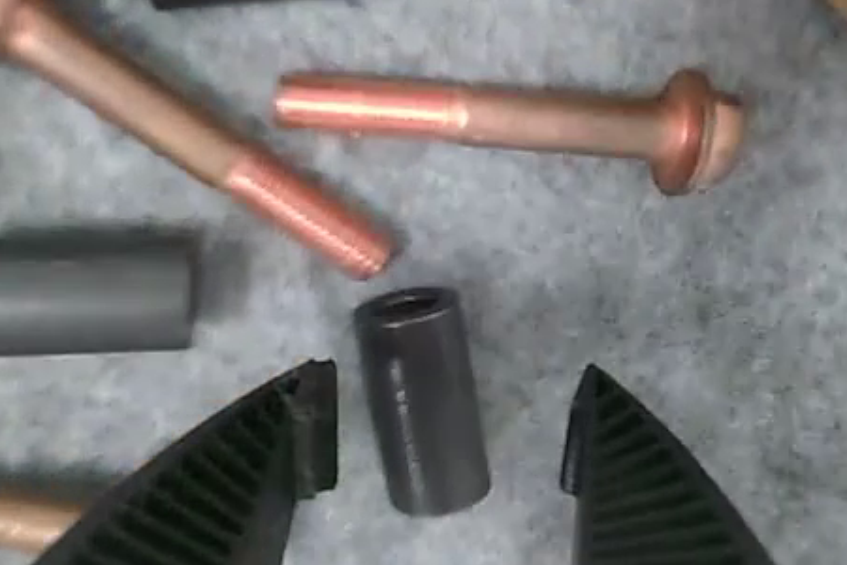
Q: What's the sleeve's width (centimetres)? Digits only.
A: 1.8
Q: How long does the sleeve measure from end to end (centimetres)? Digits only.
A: 3.7
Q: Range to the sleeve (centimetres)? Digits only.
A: 13.4
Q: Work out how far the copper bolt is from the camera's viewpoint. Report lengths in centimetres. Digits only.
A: 13.7
